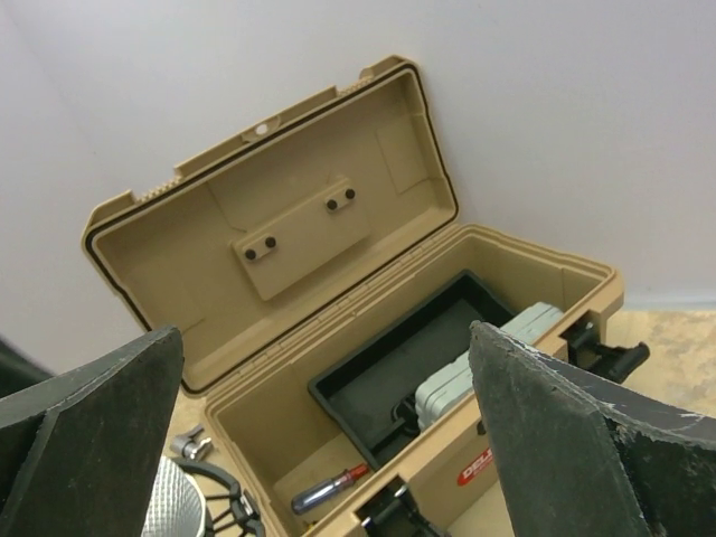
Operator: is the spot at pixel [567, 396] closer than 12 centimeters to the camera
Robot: yes
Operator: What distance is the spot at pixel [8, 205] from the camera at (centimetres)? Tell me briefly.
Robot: Roughly 77.2 centimeters.
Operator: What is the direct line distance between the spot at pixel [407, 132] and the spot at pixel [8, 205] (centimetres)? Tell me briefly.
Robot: Best guess: 66.5 centimeters.
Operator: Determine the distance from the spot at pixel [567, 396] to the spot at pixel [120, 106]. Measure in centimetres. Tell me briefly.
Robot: Just about 90.2 centimeters.
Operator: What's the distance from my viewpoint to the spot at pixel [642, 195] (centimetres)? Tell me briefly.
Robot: Depth: 64.0 centimeters.
